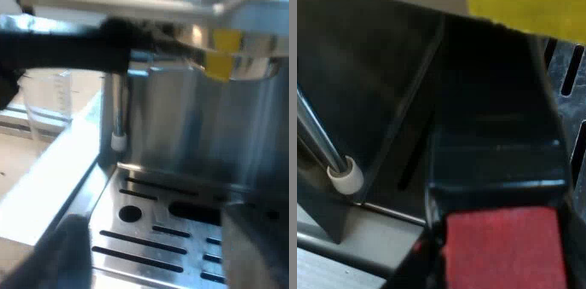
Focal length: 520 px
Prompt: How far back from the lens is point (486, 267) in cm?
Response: 8.3 cm

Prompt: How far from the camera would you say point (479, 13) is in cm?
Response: 8.4 cm

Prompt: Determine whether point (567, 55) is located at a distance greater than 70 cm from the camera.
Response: no

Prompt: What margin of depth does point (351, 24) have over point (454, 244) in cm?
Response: 12.8 cm

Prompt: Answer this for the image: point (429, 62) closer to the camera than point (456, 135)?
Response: no

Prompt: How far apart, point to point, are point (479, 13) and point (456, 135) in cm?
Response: 2.1 cm

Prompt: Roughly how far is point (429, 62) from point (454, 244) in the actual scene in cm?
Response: 21.9 cm

